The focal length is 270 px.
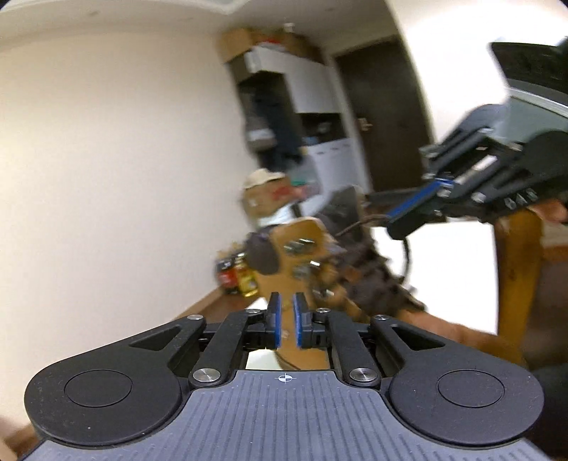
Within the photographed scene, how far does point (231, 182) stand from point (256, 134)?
1.682 ft

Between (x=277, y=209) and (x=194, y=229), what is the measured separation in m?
0.726

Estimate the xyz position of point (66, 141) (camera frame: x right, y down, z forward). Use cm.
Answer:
(-131.9, -56.2, 113.9)

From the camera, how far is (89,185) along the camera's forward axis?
4.248 feet

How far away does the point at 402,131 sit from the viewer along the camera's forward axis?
10.444ft

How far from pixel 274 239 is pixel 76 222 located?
160.3cm

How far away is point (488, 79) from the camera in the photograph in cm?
123.5

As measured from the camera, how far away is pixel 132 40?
1.396m

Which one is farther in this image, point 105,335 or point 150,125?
point 150,125

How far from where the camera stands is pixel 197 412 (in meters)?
0.049

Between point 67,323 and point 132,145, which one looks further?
point 132,145

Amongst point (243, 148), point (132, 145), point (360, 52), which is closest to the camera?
point (132, 145)

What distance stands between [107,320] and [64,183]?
0.887 m

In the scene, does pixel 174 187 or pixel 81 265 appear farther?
pixel 174 187

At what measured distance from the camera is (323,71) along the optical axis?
3.093m

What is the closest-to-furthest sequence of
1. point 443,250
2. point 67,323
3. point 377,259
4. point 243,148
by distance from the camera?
point 377,259 < point 443,250 < point 67,323 < point 243,148

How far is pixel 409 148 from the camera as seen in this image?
126.79 inches

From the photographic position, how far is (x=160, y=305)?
169.6 centimetres

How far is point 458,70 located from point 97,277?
2835 mm

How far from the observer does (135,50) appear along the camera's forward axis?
143.6 centimetres

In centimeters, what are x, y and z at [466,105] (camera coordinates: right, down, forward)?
(132.4, -93.1, 143.6)

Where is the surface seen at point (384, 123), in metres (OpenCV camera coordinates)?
(1.389, -1.526, 3.285)

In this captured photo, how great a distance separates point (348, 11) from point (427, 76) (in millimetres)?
1587
